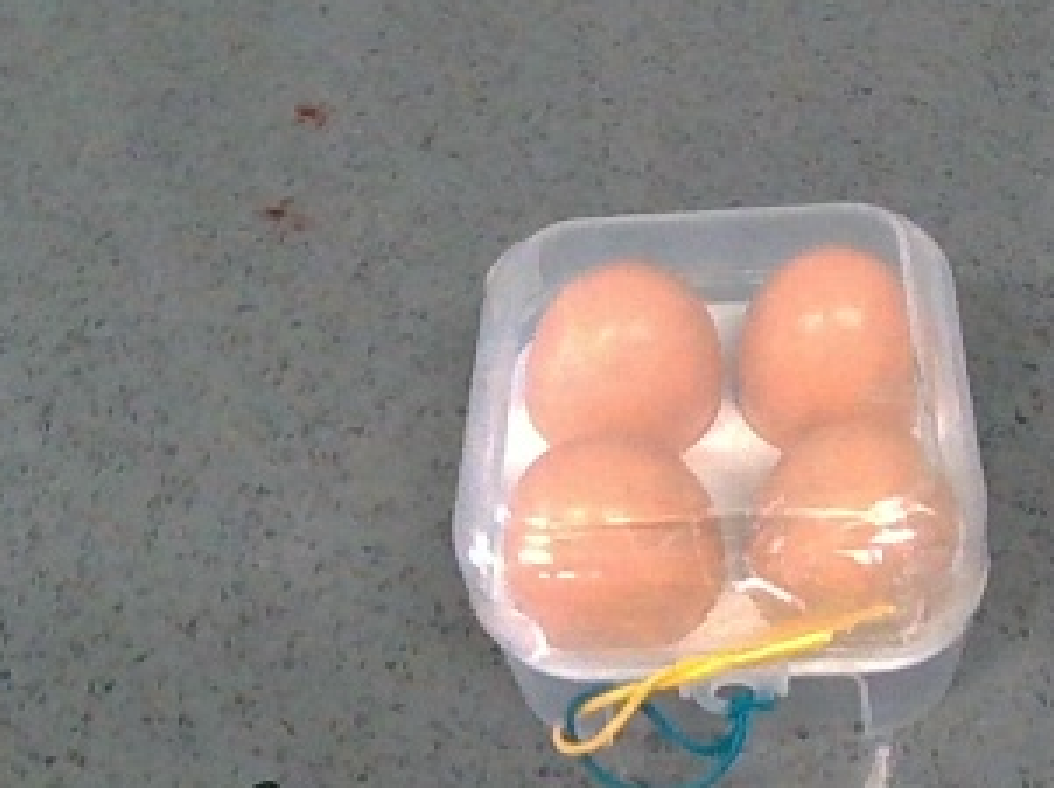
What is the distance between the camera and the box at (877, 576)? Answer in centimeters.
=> 25.5 centimeters
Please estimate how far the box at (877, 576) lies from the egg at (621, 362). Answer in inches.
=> 2.7 inches
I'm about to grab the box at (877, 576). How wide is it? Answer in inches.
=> 3.8 inches
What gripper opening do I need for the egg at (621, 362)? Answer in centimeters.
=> 3.9 centimeters
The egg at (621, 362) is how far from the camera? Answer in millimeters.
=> 278 millimeters
